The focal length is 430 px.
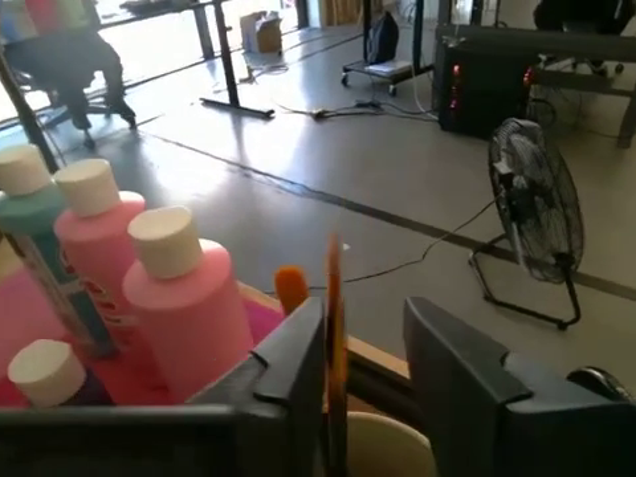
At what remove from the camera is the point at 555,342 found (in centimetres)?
134.2

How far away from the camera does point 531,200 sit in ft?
4.322

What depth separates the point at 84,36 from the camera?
205.8 cm

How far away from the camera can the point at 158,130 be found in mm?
3055

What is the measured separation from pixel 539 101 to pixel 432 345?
9.954ft

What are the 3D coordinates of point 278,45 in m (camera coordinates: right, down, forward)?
(-0.404, -2.000, 4.447)

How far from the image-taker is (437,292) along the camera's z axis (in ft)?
5.145

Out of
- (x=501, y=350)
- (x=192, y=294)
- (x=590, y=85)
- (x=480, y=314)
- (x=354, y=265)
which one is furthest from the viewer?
(x=590, y=85)

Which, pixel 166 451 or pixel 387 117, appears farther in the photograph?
pixel 387 117

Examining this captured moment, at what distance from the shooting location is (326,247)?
1.834m

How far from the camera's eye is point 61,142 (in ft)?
9.553

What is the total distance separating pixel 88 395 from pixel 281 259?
1573 mm

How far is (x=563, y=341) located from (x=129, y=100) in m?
3.495

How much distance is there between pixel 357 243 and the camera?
72.69 inches

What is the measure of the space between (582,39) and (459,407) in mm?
2918

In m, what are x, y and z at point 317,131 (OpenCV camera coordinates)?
(-0.003, -0.709, 2.854)

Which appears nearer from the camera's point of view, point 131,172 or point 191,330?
point 191,330

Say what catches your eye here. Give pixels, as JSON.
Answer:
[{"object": "thin brush", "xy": [334, 337]}]
